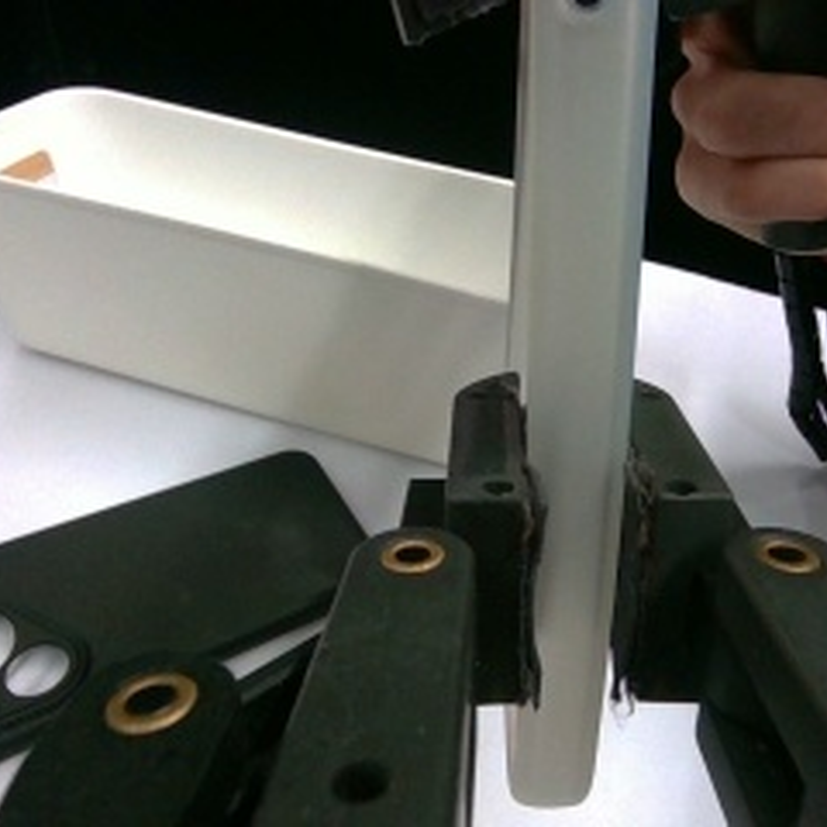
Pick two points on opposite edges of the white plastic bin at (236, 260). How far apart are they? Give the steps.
Actual span ≈ 12.7 cm
Opposite edges: (187, 390), (247, 124)
Span in the image = √((247 − 187)² + (390 − 124)²) = 273 px
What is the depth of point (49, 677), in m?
0.227
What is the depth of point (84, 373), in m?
0.344
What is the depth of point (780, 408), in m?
0.395
